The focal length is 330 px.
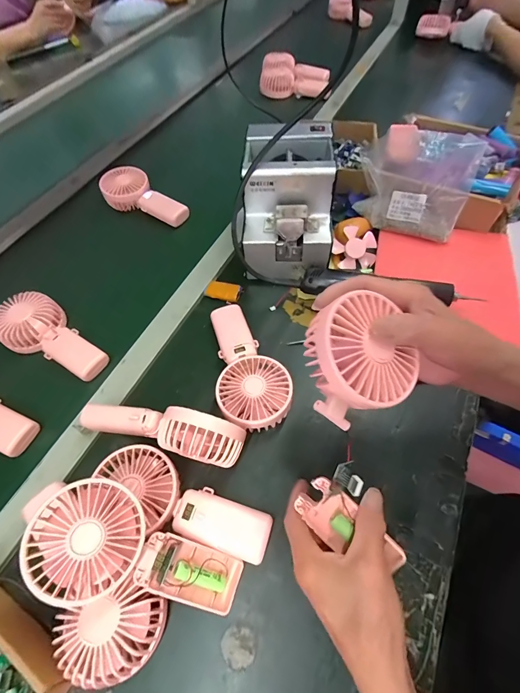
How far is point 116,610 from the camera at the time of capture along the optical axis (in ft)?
0.911

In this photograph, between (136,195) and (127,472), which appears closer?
(127,472)

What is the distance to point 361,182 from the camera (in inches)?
23.00

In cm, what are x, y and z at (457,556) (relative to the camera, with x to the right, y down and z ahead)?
(22.9, 24.3, 38.4)

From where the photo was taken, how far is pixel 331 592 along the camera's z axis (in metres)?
0.249

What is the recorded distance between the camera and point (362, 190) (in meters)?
0.597

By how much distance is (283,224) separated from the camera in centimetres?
45.0

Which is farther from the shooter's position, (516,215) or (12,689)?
(516,215)

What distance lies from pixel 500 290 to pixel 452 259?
3.23 inches

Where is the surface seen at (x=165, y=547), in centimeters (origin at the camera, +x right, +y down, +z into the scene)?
(-8.5, 18.1, 30.0)

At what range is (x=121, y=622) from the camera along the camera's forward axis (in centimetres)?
27.5

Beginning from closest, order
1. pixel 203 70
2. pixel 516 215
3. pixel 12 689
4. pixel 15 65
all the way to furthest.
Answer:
pixel 12 689, pixel 516 215, pixel 15 65, pixel 203 70

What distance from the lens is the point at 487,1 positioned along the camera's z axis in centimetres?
84.2

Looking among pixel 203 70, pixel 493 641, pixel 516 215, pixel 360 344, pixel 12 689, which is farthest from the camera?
pixel 203 70

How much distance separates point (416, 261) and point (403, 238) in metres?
0.043

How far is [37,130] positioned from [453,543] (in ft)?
4.270

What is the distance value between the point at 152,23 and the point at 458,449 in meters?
1.569

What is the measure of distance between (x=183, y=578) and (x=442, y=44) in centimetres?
131.4

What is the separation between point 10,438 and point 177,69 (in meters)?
1.481

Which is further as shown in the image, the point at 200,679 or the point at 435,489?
the point at 435,489

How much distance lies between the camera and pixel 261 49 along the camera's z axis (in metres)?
1.303

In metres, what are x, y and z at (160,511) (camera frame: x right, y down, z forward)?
(-0.097, 0.161, 0.324)

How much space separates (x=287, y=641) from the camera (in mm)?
298
